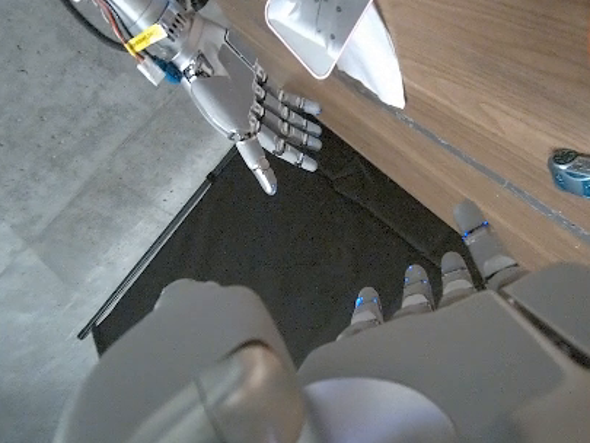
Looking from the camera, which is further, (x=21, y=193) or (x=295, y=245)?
(x=21, y=193)

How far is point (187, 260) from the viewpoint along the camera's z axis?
0.982 metres

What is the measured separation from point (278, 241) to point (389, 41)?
0.530 m

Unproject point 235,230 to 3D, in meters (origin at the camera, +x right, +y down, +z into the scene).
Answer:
(-0.154, 0.026, 0.922)

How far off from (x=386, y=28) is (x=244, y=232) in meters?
0.628

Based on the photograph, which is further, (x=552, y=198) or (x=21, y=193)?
(x=21, y=193)

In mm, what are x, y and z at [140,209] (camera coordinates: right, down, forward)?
(-452, -31, 1070)

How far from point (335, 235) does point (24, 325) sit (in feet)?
3.181

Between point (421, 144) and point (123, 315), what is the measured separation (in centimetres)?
96.3

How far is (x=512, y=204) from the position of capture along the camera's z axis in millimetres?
413

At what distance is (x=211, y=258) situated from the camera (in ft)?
3.044

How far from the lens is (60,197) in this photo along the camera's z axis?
0.939m

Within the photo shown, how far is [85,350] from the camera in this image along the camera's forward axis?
4.093 ft

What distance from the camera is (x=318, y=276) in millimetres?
719

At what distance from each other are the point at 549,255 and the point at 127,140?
3.232 feet

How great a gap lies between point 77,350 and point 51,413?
28.7 centimetres

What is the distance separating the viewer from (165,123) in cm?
96.8

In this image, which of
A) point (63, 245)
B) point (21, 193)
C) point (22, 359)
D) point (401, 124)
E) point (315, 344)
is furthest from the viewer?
point (22, 359)

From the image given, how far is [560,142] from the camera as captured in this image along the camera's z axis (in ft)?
0.863

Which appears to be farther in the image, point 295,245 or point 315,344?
point 295,245

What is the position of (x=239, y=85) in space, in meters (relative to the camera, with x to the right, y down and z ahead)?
(-0.055, -0.134, 0.370)

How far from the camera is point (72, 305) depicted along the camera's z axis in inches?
44.32

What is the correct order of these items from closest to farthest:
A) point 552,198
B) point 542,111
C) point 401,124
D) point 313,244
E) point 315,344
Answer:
point 542,111 → point 552,198 → point 401,124 → point 315,344 → point 313,244
